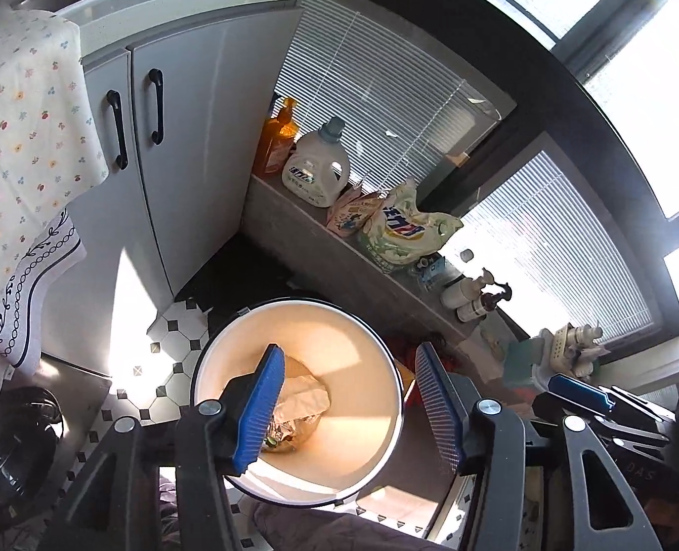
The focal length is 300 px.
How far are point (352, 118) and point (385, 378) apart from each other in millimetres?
603

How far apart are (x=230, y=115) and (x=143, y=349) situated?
0.77m

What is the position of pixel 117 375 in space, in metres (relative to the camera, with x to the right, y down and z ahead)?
(-0.696, 0.313, 0.725)

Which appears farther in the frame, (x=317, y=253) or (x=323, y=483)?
(x=317, y=253)

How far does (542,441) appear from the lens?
0.06 m

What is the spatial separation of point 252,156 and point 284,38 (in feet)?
1.10

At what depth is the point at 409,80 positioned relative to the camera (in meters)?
0.54

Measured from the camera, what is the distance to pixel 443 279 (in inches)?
31.12

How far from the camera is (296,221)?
2.773ft

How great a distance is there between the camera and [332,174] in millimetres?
735

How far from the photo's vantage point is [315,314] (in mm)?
373

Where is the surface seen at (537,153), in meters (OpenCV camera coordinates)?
(0.416, -0.257, 0.502)

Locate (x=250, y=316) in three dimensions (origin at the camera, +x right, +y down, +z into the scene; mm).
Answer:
(-99, 45, 326)

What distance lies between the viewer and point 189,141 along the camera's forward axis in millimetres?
426

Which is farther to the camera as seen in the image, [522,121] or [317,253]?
[317,253]

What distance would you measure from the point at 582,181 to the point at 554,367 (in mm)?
543

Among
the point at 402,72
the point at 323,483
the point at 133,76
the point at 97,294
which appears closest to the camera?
the point at 133,76

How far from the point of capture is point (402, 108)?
1.973ft

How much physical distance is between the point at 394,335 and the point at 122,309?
2.782ft

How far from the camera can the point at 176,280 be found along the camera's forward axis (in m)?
0.79

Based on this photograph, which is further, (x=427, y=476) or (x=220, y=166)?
(x=427, y=476)

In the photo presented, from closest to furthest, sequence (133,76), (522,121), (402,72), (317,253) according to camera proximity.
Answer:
(133,76) → (522,121) → (402,72) → (317,253)

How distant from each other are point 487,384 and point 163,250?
107.1 cm
